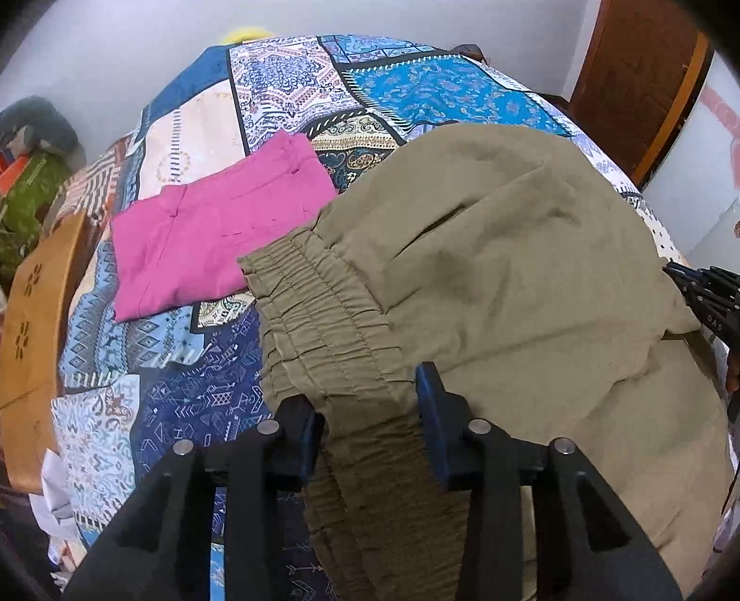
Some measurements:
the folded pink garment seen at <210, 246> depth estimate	25 centimeters
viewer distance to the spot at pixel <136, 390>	17 centimeters
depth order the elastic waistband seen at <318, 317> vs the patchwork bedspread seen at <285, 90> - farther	the patchwork bedspread
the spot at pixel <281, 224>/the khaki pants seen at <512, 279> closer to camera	the khaki pants seen at <512, 279>
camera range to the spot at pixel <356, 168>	25 centimeters
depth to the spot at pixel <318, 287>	14 centimeters
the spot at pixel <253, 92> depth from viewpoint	32 centimeters
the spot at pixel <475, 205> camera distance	14 centimeters
